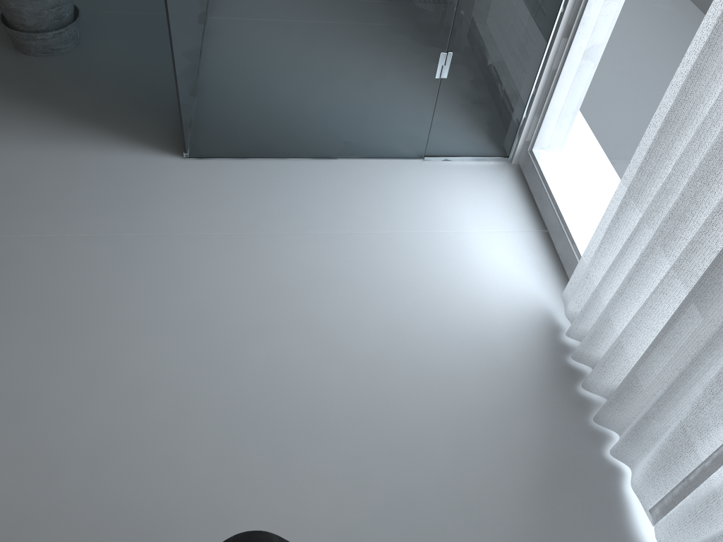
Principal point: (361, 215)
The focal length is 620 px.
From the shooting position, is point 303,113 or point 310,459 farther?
point 303,113

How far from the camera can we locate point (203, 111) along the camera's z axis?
2.02m

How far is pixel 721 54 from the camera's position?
1.14 metres

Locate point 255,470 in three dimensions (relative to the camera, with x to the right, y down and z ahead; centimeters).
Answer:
(-24, 58, 143)

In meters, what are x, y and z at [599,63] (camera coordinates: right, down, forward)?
(0.70, -0.45, 1.84)

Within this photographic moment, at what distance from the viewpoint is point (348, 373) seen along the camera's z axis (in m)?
1.63

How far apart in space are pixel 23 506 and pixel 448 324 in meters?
1.11

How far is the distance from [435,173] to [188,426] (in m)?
1.20

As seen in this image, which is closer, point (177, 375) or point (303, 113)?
point (177, 375)

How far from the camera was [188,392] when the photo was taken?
1.54 meters

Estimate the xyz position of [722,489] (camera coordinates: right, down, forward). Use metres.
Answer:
(0.66, 0.50, 1.13)

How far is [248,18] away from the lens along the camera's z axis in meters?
1.81

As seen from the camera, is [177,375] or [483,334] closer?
[177,375]

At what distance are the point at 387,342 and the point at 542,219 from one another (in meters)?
0.76

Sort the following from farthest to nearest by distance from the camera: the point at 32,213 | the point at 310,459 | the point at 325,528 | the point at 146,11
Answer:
the point at 146,11 → the point at 32,213 → the point at 310,459 → the point at 325,528

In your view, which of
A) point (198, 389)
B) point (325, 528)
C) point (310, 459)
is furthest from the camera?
point (198, 389)

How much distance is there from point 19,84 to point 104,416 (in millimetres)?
1477

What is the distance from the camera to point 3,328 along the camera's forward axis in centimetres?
162

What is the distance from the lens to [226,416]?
4.96 feet

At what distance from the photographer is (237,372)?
160cm

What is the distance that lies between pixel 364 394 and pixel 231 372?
1.13 ft

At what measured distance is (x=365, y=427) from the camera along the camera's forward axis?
1.53m

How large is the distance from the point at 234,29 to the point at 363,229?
28.4 inches
